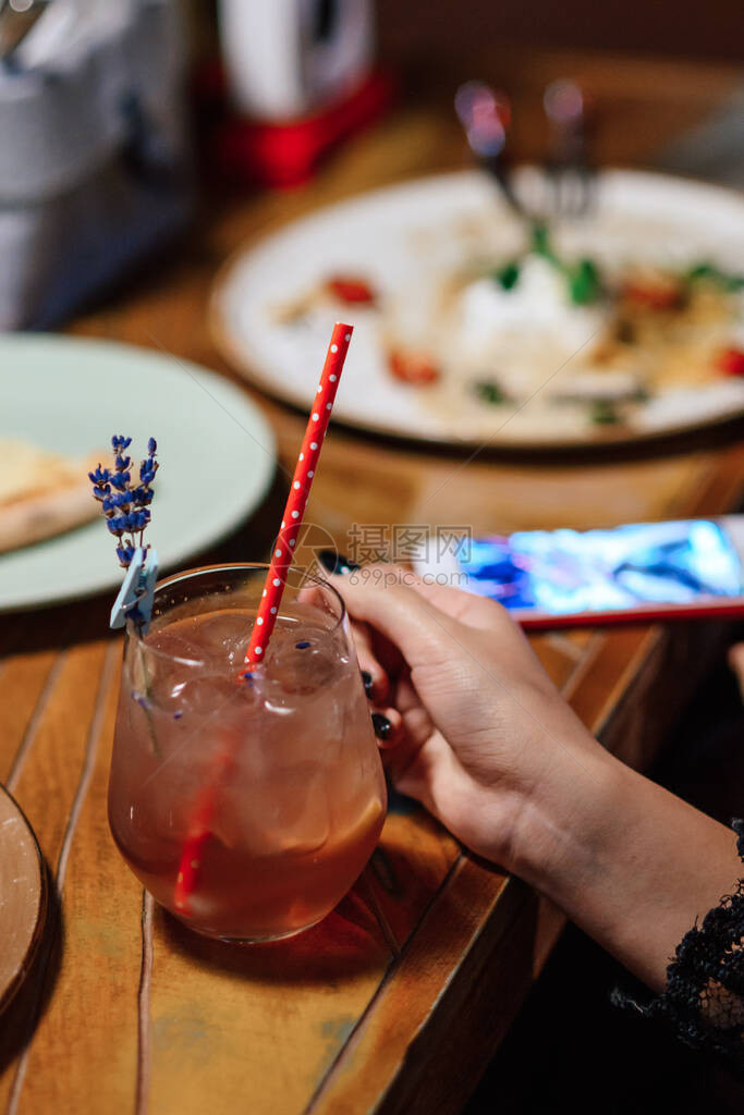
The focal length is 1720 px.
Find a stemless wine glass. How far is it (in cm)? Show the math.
Position in the image: (245, 755)
Edge pixels: (229, 567), (263, 939)
Span in the image = sqrt((263 - 229)**2 + (939 - 567)**2) = 374 px
Physical span ~ 11.4 cm
Depth = focal length * physical span / span in the image = 1720 * 11.4 / 374 = 52.4 cm
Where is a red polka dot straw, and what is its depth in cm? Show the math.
Position in the image: (268, 593)
Edge pixels: (179, 910), (348, 326)
Span in the image = sqrt((348 - 179)**2 + (910 - 326)**2) = 608 px
Physical span ~ 18.3 cm
Depth = focal length * physical span / span in the image = 1720 * 18.3 / 608 = 51.8 cm
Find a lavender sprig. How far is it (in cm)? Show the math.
Position in the image: (126, 497)
Edge pixels: (125, 567), (126, 437)
Span in the image = sqrt((126 - 125)**2 + (567 - 437)**2) = 130 px
Physical span ~ 3.8 cm
Depth = focal length * physical span / span in the image = 1720 * 3.8 / 130 = 50.3 cm
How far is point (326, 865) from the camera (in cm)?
53.1
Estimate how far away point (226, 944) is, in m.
0.55
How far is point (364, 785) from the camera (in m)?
0.54
